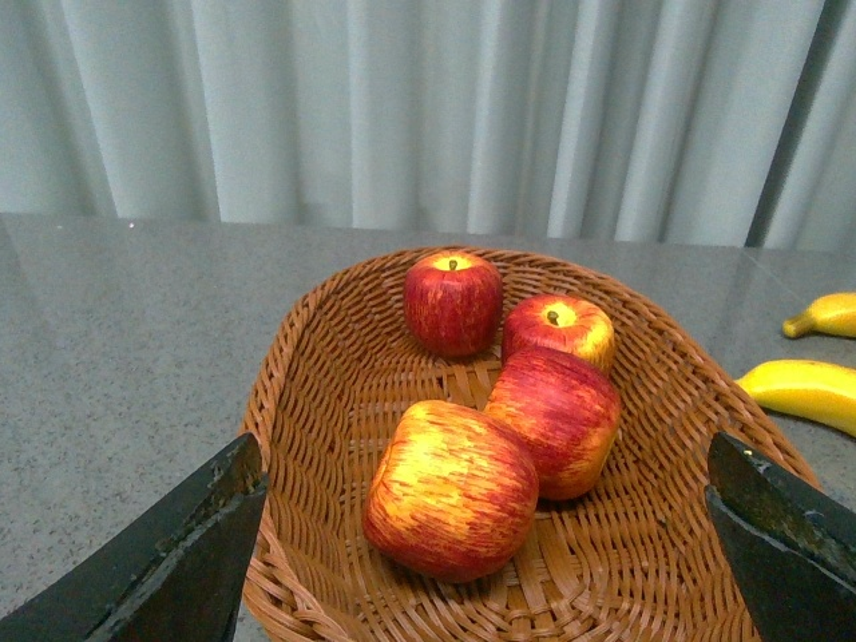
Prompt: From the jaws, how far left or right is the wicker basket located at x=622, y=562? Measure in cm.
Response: The horizontal offset in the image from the tool tip to the wicker basket located at x=622, y=562 is 7.9 centimeters right.

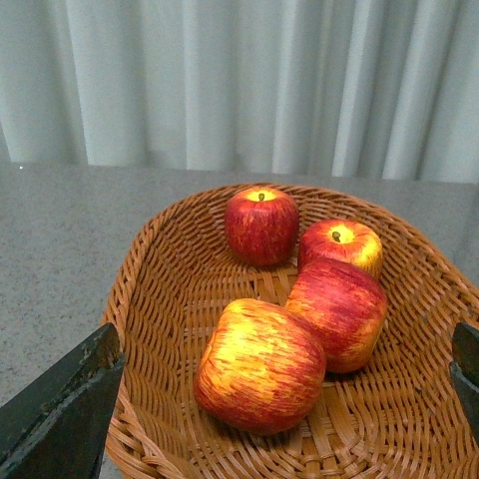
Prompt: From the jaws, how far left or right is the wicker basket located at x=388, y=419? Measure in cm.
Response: The horizontal offset in the image from the tool tip to the wicker basket located at x=388, y=419 is 7.9 centimeters right.

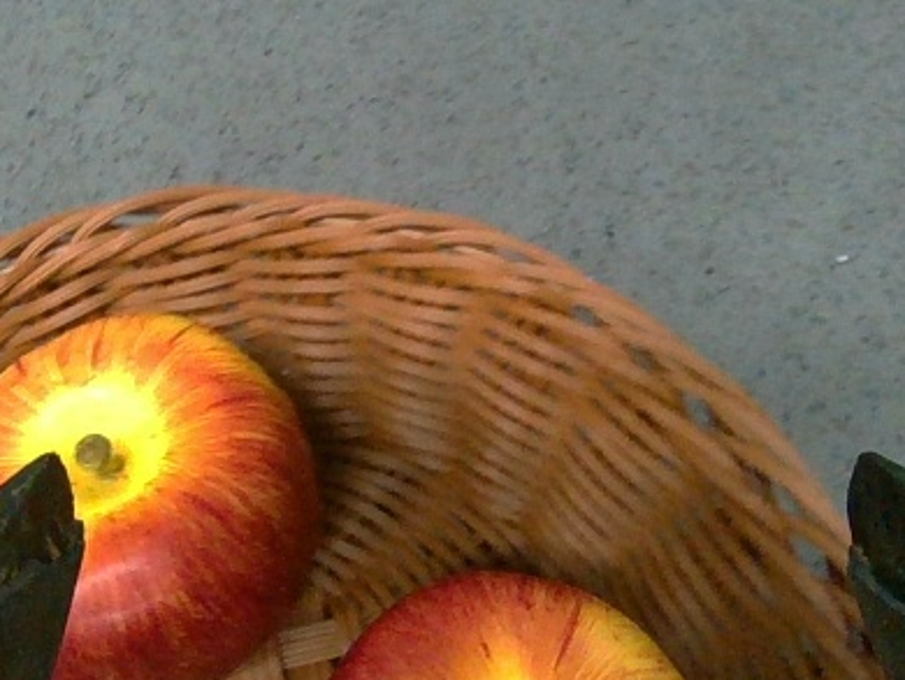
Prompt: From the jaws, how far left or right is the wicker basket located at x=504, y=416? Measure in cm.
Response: The horizontal offset in the image from the tool tip to the wicker basket located at x=504, y=416 is 2.2 centimeters right.

